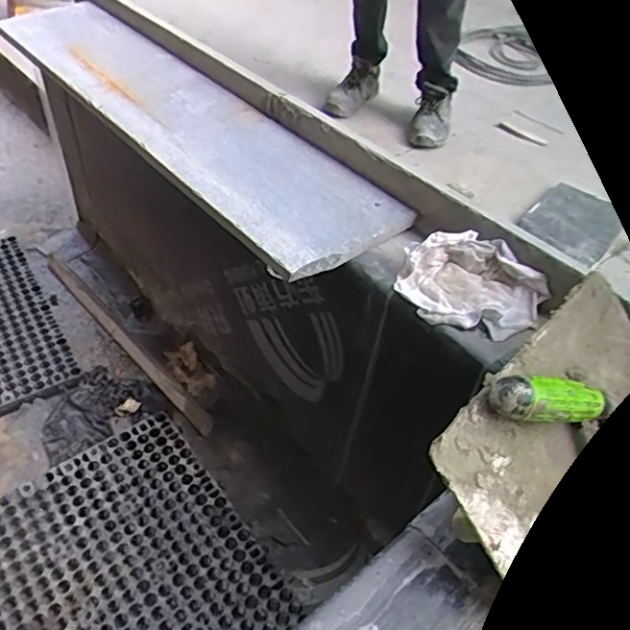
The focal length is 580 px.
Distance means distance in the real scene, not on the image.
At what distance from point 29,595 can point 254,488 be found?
365 mm

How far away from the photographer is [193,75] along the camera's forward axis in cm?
96.5

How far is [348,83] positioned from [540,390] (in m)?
1.811

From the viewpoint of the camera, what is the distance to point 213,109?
2.931 ft

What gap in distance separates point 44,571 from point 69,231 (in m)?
0.858

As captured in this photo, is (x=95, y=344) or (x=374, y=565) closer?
(x=374, y=565)

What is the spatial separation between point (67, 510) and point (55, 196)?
0.900 metres

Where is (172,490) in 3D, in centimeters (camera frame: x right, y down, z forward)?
(-23.5, 28.9, 95.8)

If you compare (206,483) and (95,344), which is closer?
(206,483)

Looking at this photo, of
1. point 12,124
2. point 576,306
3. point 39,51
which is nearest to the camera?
point 576,306

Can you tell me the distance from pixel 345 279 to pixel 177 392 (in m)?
0.536

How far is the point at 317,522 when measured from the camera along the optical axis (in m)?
0.970

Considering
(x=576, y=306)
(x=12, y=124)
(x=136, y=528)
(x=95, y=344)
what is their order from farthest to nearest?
(x=12, y=124) → (x=95, y=344) → (x=136, y=528) → (x=576, y=306)

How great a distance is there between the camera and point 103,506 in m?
0.931

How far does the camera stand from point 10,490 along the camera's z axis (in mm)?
951

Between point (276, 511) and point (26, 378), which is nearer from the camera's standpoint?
point (276, 511)

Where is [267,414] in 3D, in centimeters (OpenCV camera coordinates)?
(-8.8, 18.4, 107.3)

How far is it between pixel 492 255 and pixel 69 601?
0.753 metres

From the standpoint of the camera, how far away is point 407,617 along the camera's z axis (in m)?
0.411

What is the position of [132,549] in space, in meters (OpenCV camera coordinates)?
(-0.280, 0.360, 0.889)

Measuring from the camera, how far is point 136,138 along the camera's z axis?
0.817 m

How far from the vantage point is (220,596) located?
33.59 inches

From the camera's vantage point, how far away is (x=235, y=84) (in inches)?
36.74
